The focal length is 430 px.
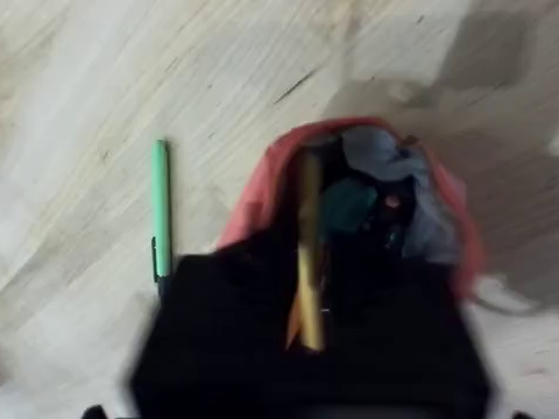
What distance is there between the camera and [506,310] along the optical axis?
23.1 cm

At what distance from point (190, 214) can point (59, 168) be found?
0.439 feet

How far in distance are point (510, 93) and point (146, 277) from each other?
31.5cm

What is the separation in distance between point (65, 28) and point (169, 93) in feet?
0.29

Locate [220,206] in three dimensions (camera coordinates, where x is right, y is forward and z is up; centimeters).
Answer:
(-4.1, 29.9, 0.2)

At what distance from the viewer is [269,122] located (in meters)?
0.25

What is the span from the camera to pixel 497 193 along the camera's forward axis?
205 mm

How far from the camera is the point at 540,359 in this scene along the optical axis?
23.4 centimetres

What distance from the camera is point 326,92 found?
0.23 metres

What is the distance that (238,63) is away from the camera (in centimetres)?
24.3

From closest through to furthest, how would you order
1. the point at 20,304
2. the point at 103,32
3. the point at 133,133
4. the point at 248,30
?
the point at 248,30 < the point at 103,32 < the point at 133,133 < the point at 20,304

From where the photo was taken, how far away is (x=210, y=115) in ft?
0.88

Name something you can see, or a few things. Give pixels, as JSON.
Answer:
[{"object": "yellow pen", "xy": [309, 251]}]

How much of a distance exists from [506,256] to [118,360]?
0.41m

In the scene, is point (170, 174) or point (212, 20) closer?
point (212, 20)

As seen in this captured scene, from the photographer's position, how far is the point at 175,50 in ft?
0.85

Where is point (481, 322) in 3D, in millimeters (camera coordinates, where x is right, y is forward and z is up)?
(118, 242, -66)

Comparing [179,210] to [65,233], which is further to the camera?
[65,233]
